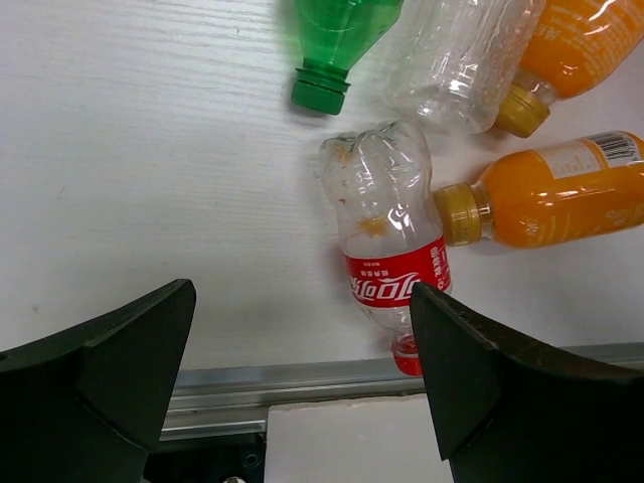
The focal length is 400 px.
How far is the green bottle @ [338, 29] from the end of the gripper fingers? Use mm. Roughly 136 millimetres.
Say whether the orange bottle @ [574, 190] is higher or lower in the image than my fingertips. In the image, the orange bottle @ [574, 190] appears higher than the fingertips.
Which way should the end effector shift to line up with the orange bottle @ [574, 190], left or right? Right, as far as I can tell.
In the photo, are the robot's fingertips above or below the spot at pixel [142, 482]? In the photo, the robot's fingertips are above the spot at pixel [142, 482].
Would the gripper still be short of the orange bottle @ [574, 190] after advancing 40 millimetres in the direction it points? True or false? true
